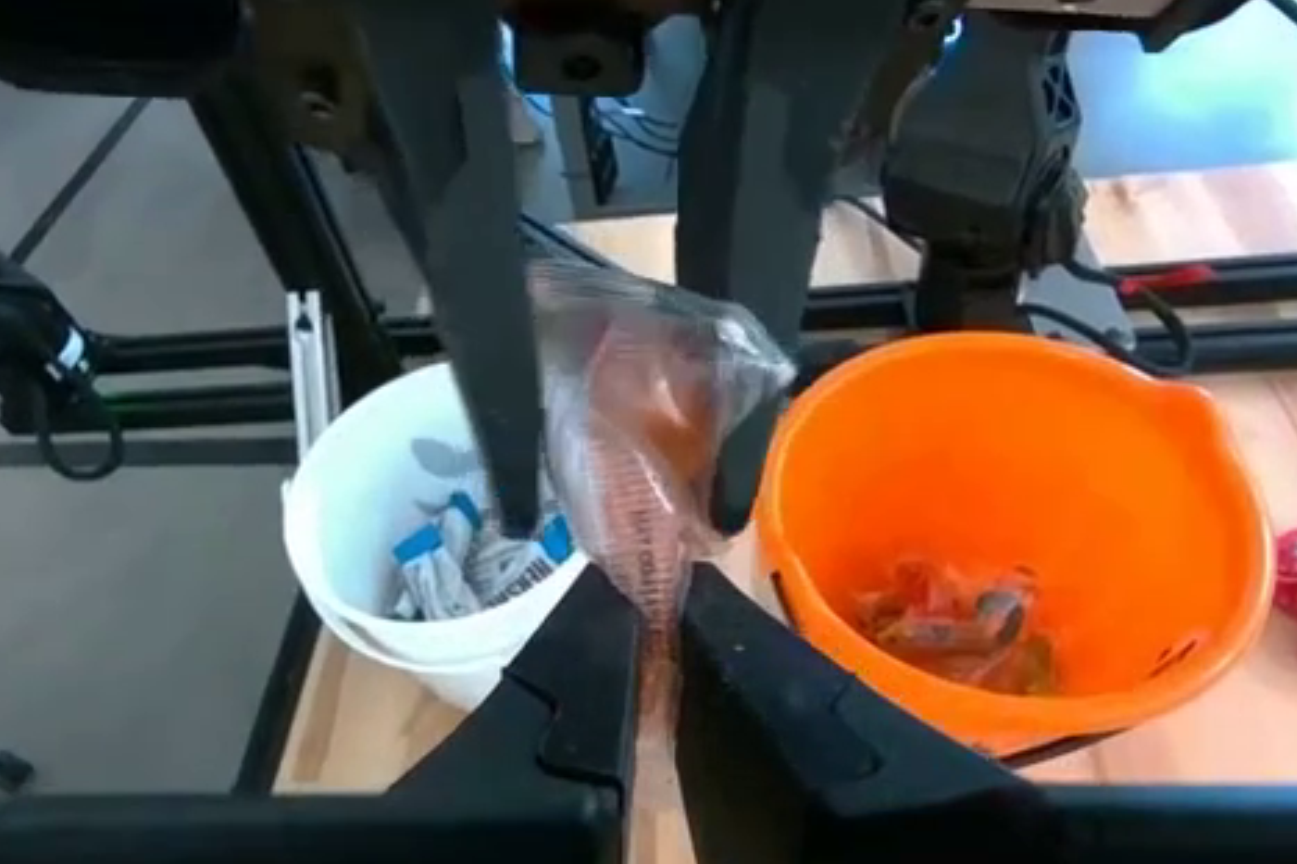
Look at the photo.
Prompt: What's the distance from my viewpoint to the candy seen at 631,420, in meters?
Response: ~0.099 meters

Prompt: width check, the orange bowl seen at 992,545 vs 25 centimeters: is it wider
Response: no

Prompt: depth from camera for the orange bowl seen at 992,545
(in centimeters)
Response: ~41.0 centimeters

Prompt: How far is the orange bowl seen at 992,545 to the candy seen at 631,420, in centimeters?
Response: ~36.3 centimeters

